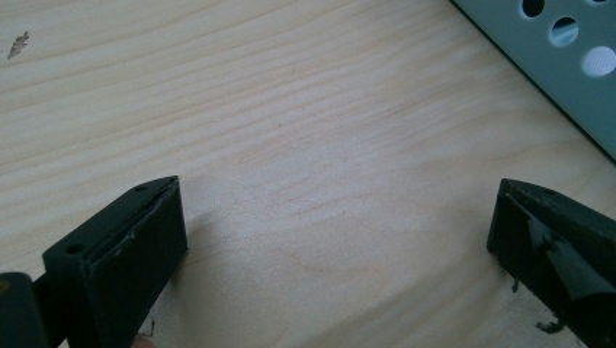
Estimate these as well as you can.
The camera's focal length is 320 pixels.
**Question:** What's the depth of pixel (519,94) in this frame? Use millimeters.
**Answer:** 125 millimeters

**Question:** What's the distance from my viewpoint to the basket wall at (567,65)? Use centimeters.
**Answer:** 11.0 centimeters

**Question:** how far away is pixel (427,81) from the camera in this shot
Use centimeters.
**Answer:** 12.9 centimeters

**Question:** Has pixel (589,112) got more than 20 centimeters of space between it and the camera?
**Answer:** No

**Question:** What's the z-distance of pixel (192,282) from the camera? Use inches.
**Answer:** 3.8 inches

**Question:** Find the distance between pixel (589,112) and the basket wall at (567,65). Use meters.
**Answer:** 0.018 meters

